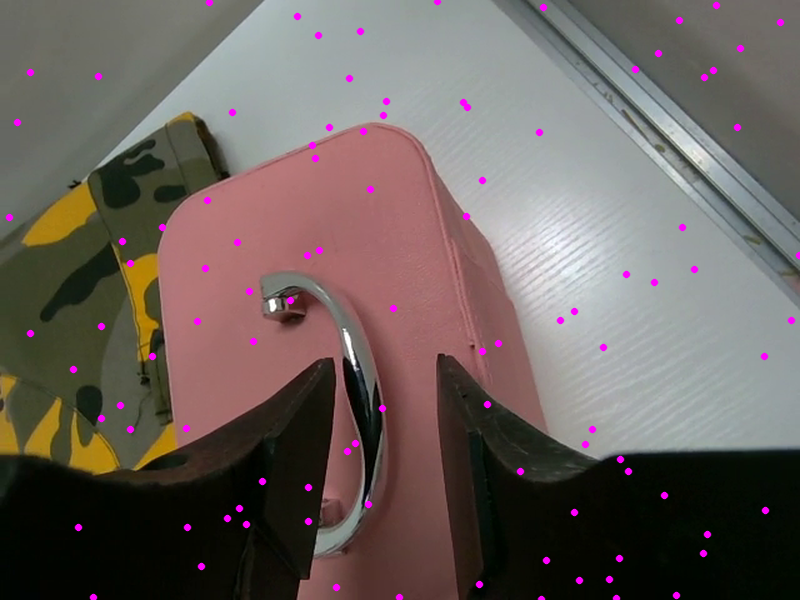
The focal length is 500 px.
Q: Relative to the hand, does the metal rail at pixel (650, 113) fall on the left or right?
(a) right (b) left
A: a
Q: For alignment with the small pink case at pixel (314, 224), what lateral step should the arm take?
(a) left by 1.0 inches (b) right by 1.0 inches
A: a
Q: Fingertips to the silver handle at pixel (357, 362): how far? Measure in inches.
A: 0.3 inches
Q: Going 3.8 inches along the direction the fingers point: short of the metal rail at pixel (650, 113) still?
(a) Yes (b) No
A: a
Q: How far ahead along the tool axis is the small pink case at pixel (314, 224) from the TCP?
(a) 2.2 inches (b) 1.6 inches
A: a
